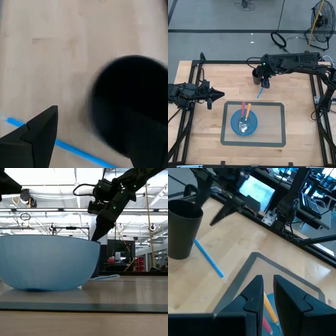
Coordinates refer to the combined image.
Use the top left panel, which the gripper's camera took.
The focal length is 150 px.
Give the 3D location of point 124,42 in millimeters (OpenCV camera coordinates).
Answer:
(71, -72, 271)

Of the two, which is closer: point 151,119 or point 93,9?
point 151,119

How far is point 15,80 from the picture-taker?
227 mm

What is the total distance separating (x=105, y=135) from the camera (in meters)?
0.10

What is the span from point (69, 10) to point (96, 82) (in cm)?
21.2

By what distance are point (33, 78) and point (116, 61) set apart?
156mm

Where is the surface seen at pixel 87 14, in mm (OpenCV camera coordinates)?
(6, -127, 276)

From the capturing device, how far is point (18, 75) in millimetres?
229

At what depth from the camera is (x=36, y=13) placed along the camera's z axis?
26.2cm

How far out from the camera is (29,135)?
6.1 centimetres

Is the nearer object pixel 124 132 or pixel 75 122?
pixel 124 132

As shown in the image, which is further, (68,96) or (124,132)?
(68,96)

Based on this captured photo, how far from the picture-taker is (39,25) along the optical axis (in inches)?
10.10

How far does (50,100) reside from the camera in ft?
0.74

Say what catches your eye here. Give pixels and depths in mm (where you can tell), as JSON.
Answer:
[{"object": "utensil", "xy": [61, 144], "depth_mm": 212}, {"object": "cup", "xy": [136, 100]}]

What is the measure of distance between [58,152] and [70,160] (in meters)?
0.02

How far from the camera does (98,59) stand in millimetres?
256

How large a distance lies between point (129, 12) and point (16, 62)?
0.22m
